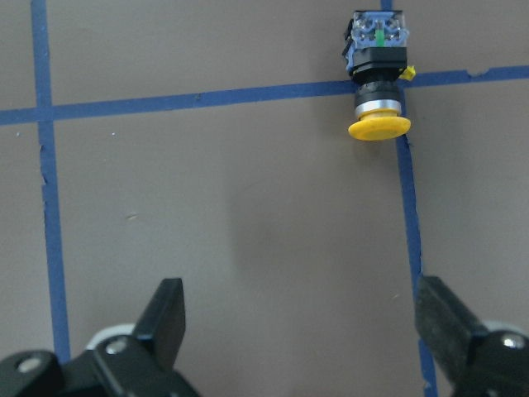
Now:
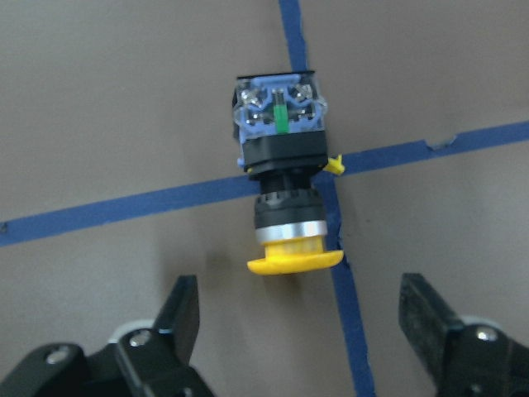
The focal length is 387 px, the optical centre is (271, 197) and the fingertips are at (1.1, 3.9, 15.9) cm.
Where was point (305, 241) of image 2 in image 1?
[388, 112]
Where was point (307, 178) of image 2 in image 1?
[392, 76]
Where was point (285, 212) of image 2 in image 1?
[377, 93]
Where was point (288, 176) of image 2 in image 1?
[380, 73]
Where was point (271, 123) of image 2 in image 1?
[373, 40]
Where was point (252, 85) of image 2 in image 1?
[363, 17]
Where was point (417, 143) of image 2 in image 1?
[461, 72]
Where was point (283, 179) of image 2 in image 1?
[377, 74]
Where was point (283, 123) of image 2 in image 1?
[381, 40]
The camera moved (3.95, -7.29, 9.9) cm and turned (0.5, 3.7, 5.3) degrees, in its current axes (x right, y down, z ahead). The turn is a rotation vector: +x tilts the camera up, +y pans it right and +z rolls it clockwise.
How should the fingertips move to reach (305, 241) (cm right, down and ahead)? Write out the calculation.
Same point in image 1: (388, 112)
Lens distortion: small
Without the rotation = (388, 112) rotated by (-0.5, -3.7, -5.3) degrees = (353, 108)
Disparity in y = 108 − 241 = -133 px
Pixels from centre = 108 − 197 = -89 px
Depth = (focal length × move down − pixels from centre × move ahead) ÷ disparity = (387 × (-7.29) − (-89) × 9.9) ÷ (-133) = (-2821.23 − (-881.1)) ÷ (-133) = -1940.13 ÷ (-133) = 14.6 cm
Right of the camera = (x − centre x) × depth ÷ focal length = (305 − 271) × 14.6 ÷ 387 = 1.3 cm
Down from the camera = (y − centre y) × depth ÷ focal length = (241 − 197) × 14.6 ÷ 387 = 1.7 cm
Offset = (right, down, depth) − fingertips = (1.3, 1.7, 14.6) − (1.1, 3.9, 15.9) = (0.2, -2.2, -1.3) cm
If I closed now, would that point be between the fingertips? no
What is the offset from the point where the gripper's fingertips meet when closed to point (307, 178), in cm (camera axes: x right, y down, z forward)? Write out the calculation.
Same point in image 1: (392, 76)
Lens distortion: small
Without the rotation = (392, 76) rotated by (-0.5, -3.7, -5.3) degrees = (354, 72)
Disparity in y = 72 − 178 = -106 px
Pixels from centre = 72 − 197 = -125 px
Depth = (focal length × move down − pixels from centre × move ahead) ÷ disparity = (387 × (-7.29) − (-125) × 9.9) ÷ (-106) = (-2821.23 − (-1237.5)) ÷ (-106) = -1583.73 ÷ (-106) = 14.9 cm
Right of the camera = (x − centre x) × depth ÷ focal length = (307 − 271) × 14.9 ÷ 387 = 1.4 cm
Down from the camera = (y − centre y) × depth ÷ focal length = (178 − 197) × 14.9 ÷ 387 = -0.7 cm
Offset = (right, down, depth) − fingertips = (1.4, -0.7, 14.9) − (1.1, 3.9, 15.9) = (0.3, -4.6, -1.0) cm
If I closed now, would that point be between the fingertips? no
